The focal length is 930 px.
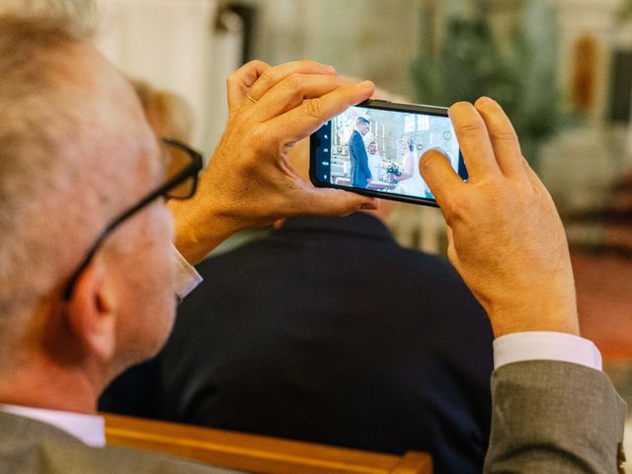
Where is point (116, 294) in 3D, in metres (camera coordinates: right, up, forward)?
(-0.16, -0.05, 0.74)

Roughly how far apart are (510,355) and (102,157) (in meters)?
0.38

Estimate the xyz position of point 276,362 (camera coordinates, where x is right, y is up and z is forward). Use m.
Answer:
(-0.07, -0.21, 1.56)

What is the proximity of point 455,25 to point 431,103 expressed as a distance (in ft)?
1.31

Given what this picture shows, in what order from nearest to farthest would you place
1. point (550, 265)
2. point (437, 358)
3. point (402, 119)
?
point (550, 265), point (402, 119), point (437, 358)

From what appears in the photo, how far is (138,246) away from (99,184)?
72 mm

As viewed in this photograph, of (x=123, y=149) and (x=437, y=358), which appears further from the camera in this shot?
(x=437, y=358)

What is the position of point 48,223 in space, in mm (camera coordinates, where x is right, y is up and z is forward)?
(-194, 10, 679)

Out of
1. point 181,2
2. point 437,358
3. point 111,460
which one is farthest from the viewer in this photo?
point 181,2

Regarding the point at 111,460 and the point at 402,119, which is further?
the point at 402,119

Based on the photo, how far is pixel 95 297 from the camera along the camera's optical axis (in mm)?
725

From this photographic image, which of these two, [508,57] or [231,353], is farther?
[508,57]

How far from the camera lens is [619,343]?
3590mm

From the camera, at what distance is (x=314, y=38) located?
4438mm

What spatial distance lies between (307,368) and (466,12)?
3.15 metres

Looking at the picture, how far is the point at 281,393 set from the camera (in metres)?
1.56

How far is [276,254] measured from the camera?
1.68 meters

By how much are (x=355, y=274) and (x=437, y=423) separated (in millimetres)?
289

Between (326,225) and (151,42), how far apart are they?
264 cm

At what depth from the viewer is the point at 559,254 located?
0.84 m

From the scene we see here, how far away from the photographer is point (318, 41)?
4.43m

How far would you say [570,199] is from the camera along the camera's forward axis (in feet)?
14.4

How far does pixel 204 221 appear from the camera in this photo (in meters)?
1.15
